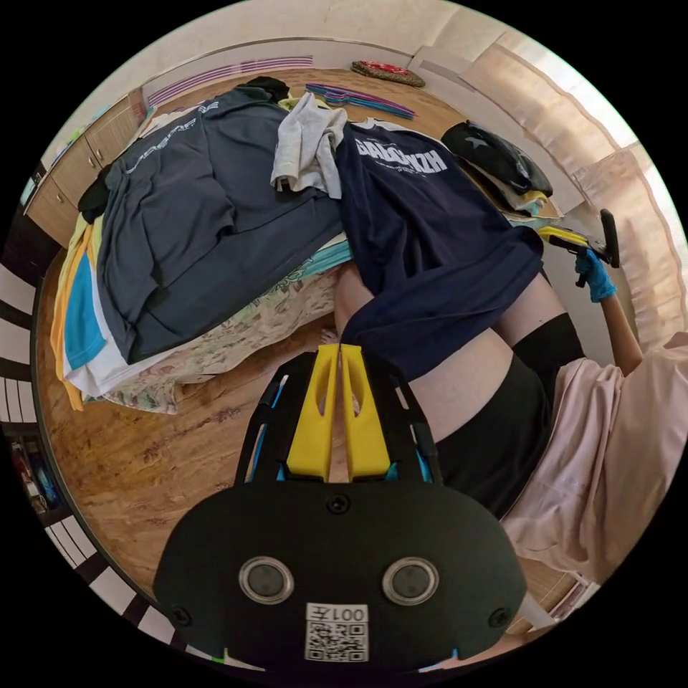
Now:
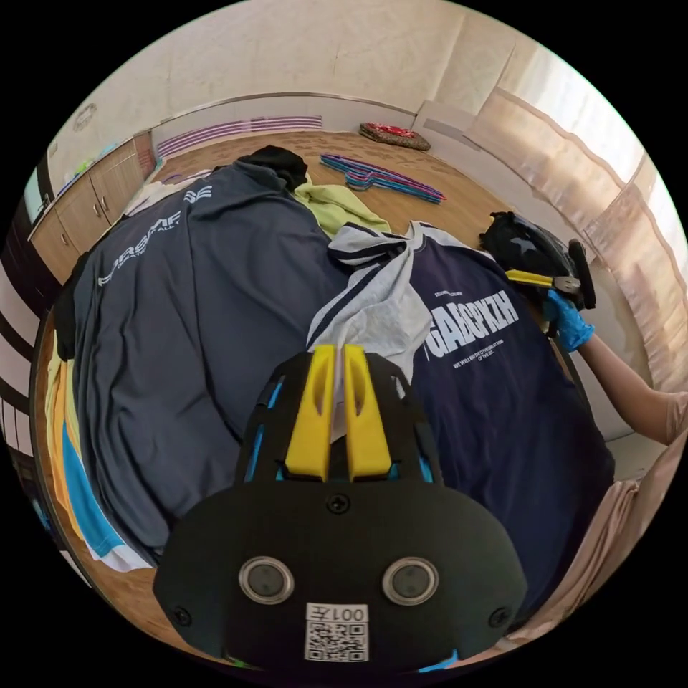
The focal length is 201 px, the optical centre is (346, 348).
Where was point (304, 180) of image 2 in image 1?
[286, 96]
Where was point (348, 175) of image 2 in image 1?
[326, 96]
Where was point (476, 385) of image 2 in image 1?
[401, 192]
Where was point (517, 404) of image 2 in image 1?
[449, 222]
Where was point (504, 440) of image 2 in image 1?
[432, 233]
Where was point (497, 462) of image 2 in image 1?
[424, 243]
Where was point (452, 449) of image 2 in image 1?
[373, 212]
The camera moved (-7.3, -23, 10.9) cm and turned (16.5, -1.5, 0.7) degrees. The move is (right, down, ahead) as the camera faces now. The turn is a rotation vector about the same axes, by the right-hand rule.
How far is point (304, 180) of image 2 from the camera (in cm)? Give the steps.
In image 1: (286, 96)
Lens distortion: too large to triangulate
Depth: about 34.3 cm
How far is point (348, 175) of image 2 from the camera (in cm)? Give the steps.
In image 1: (326, 96)
Lens distortion: too large to triangulate
Depth: about 46.8 cm
